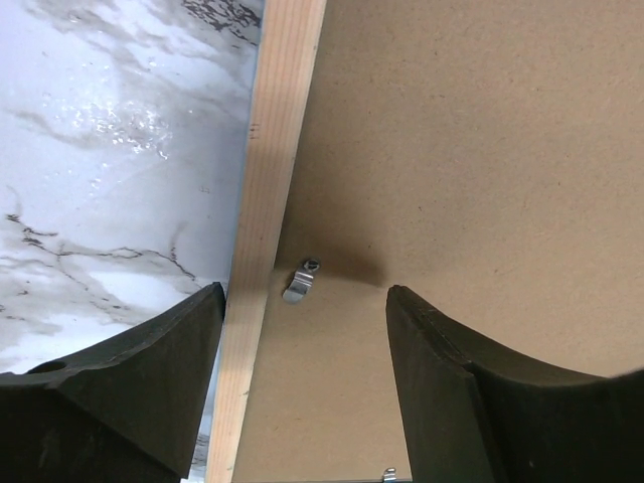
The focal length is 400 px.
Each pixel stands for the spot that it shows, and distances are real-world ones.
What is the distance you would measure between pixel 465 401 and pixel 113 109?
12.3 cm

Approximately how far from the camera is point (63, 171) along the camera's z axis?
0.13 m

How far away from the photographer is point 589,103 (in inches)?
5.12

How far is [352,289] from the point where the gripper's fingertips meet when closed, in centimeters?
2.3

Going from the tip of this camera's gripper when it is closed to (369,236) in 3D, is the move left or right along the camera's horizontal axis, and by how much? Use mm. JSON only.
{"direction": "right", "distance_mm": 24}

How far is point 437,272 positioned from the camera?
163 millimetres

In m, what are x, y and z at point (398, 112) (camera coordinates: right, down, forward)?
(0.024, -0.043, 0.126)

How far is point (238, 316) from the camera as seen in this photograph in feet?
0.51

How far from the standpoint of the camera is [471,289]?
0.17 meters

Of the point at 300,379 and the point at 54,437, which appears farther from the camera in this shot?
the point at 300,379

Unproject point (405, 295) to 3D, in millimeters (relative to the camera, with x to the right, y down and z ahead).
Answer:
(26, 16, 130)

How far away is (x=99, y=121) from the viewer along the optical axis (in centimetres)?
12.0

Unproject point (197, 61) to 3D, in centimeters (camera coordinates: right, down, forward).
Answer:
(-3.7, -5.4, 11.4)

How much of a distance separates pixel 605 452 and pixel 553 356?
7.30 inches

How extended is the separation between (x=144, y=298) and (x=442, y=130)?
0.433 feet

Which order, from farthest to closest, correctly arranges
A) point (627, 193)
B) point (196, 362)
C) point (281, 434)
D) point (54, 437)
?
point (281, 434) > point (627, 193) > point (196, 362) > point (54, 437)

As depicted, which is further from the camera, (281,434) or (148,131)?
(281,434)

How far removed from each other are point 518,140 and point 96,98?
13.6 centimetres

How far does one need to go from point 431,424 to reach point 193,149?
10.6cm

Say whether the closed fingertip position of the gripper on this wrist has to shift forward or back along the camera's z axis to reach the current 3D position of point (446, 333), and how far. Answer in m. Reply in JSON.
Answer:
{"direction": "back", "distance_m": 0.054}

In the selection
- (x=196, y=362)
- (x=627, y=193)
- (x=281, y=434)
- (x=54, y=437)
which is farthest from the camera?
(x=281, y=434)

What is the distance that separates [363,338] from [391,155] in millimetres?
87

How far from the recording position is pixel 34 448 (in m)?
0.06

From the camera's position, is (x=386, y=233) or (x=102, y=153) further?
(x=386, y=233)

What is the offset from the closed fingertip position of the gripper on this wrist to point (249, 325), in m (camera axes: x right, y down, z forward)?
(-0.024, 0.013, 0.008)

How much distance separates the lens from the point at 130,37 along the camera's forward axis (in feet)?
0.35

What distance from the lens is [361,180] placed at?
0.14 m
